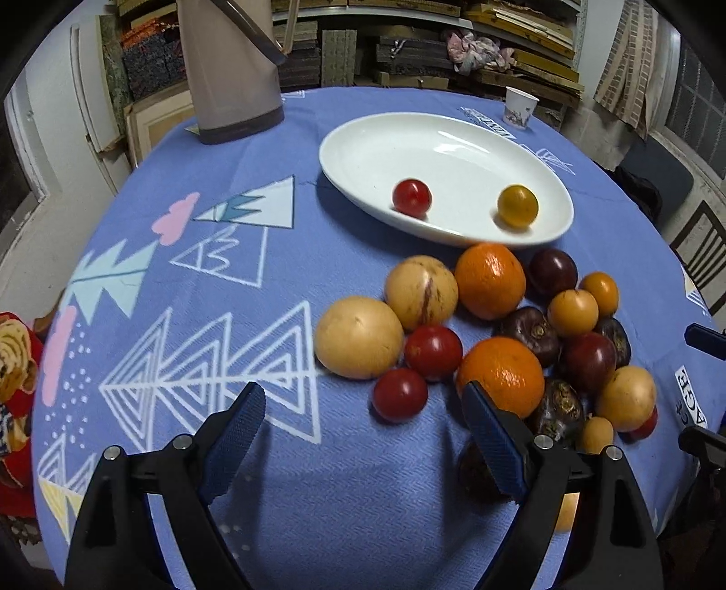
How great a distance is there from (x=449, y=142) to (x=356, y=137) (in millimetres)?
124

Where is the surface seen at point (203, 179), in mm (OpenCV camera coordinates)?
(-199, -161, 276)

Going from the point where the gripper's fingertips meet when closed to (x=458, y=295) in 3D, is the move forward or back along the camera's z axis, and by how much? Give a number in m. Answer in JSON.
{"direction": "forward", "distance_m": 0.032}

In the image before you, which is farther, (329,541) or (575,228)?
(575,228)

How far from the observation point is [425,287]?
0.146 m

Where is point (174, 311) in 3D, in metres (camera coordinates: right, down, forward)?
(-0.139, 0.002, 0.170)

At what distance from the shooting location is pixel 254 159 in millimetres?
297

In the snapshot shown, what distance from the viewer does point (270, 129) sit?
0.361m

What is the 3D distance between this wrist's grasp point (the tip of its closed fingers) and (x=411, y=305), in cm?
4.7

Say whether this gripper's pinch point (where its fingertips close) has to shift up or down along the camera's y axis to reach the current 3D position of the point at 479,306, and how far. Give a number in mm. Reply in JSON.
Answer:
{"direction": "up", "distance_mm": 36}

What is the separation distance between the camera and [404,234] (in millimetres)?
215

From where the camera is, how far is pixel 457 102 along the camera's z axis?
0.488 meters

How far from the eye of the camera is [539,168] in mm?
251

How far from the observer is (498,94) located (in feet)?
3.308

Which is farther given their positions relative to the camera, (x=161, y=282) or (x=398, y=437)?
(x=161, y=282)

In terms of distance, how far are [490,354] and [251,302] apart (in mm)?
148

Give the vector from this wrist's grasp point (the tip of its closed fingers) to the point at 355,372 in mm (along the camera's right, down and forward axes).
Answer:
(-4, -3, 5)

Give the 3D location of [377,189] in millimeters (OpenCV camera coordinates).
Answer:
(12, -108, 236)

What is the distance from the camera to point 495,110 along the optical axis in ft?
1.597

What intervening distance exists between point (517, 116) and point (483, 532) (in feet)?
2.119

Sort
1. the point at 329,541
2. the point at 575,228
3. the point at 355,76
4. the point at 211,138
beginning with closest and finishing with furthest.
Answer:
the point at 329,541, the point at 575,228, the point at 211,138, the point at 355,76

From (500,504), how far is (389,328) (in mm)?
114

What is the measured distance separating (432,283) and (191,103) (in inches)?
56.29

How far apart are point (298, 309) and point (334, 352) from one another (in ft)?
0.173

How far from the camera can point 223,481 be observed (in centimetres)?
6.8

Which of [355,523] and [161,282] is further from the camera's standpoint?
[161,282]

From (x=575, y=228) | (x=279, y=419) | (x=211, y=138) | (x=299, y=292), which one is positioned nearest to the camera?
(x=279, y=419)
